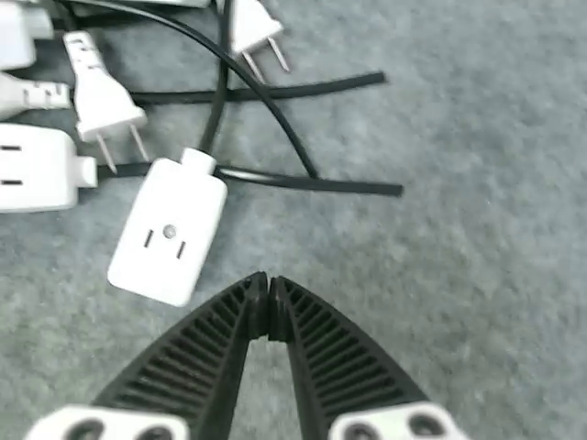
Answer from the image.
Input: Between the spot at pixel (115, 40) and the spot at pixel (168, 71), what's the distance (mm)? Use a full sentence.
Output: The vector from the spot at pixel (115, 40) to the spot at pixel (168, 71) has a length of 25 mm.
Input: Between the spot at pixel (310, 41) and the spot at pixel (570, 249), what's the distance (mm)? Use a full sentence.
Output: The vector from the spot at pixel (310, 41) to the spot at pixel (570, 249) has a length of 162 mm.
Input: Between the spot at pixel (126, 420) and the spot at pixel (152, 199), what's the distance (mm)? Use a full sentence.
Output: The vector from the spot at pixel (126, 420) to the spot at pixel (152, 199) has a length of 95 mm.
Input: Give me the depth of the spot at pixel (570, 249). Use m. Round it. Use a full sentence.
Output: The spot at pixel (570, 249) is at a depth of 0.21 m.
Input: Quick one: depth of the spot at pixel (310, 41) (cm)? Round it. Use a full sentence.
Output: The spot at pixel (310, 41) has a depth from the camera of 19 cm.
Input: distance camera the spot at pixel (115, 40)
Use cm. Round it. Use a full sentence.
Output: Looking through the camera, the spot at pixel (115, 40) is about 17 cm away.
